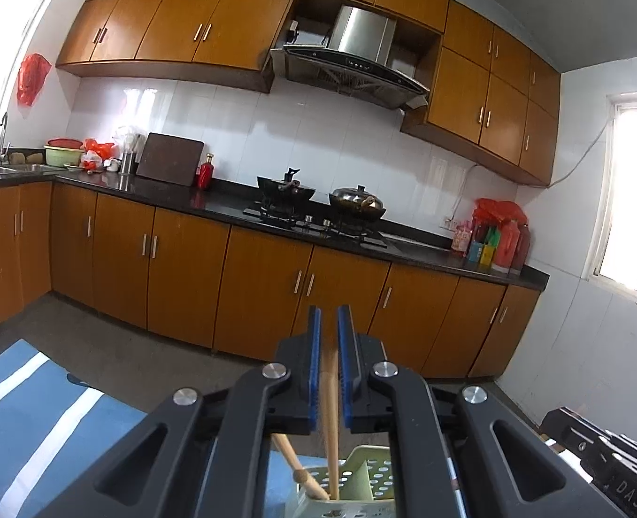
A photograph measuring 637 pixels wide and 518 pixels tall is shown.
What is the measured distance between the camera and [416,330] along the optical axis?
1.478 m

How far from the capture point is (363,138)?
174.0cm

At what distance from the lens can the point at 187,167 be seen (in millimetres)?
1618

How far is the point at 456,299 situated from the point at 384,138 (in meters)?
1.118

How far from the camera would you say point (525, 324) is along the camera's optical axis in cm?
157.5

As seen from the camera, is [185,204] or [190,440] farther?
[185,204]

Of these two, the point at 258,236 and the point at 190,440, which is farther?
the point at 258,236

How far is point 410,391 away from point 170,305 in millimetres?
1483

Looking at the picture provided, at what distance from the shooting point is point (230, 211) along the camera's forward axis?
1.307m

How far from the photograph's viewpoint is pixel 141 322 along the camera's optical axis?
1332 mm

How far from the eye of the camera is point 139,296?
4.225ft

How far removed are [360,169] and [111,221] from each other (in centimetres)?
150.9

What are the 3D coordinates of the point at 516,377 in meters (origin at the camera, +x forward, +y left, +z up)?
(1.549, -1.369, -0.858)

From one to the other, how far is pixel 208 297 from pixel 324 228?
2.183 ft

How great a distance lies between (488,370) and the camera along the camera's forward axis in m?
1.648

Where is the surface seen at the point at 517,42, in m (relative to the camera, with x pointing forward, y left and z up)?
(1.242, -1.414, 1.535)

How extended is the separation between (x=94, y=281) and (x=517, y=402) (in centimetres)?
274.6

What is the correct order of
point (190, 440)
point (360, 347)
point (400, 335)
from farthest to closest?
point (400, 335) → point (360, 347) → point (190, 440)

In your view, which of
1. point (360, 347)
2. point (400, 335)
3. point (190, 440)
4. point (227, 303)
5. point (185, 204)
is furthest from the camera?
point (400, 335)

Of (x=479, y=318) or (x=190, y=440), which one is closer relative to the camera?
(x=190, y=440)

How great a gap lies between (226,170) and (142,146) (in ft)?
2.106

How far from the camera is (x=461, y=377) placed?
5.348 ft

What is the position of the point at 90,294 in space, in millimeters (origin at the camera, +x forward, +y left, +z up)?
(1260, 1301, -222)
